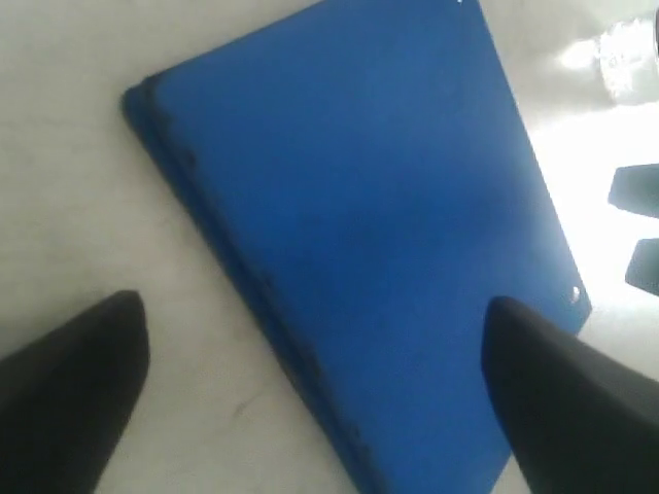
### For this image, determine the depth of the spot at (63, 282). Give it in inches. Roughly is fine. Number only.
5

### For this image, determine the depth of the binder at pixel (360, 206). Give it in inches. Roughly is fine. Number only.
6

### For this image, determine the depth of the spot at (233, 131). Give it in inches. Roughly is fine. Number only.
5

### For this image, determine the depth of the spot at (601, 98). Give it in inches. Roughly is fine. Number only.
14

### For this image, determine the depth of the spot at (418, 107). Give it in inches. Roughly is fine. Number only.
7

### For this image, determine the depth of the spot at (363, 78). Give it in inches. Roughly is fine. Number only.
7

